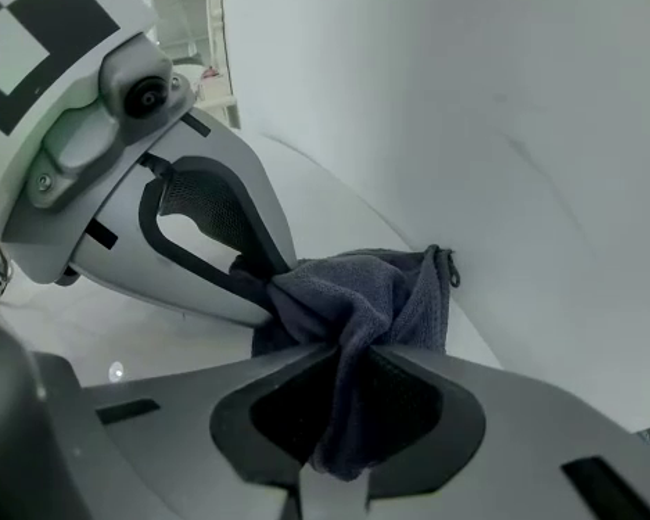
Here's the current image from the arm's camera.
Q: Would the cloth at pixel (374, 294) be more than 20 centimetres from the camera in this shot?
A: No
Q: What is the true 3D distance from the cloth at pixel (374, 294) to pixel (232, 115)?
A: It's about 109.9 centimetres.
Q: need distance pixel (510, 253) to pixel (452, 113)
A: Best guess: 8.5 centimetres.
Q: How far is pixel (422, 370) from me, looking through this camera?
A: Somewhere near 6.9 centimetres.
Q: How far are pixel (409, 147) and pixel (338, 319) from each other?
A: Straight line: 12.2 centimetres.
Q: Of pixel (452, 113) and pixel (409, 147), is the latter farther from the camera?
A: Yes
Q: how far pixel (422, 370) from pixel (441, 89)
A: That's roughly 14.0 centimetres.
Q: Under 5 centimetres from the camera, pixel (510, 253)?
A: No
